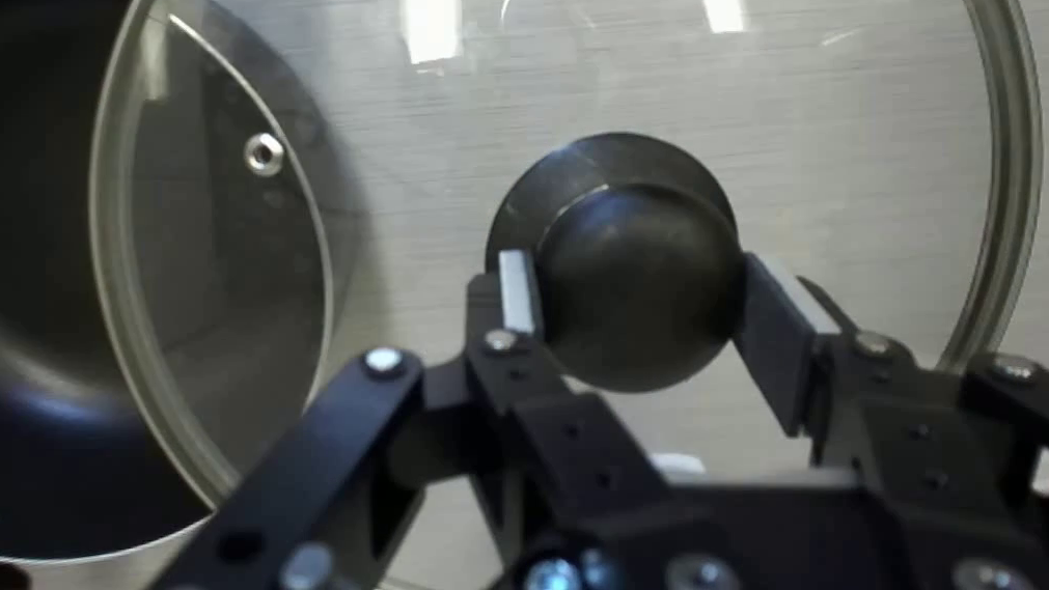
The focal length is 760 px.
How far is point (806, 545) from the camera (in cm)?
8.7
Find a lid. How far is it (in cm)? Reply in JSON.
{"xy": [730, 0], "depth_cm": 35.2}
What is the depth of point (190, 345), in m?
0.215
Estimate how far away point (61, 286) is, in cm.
37.9
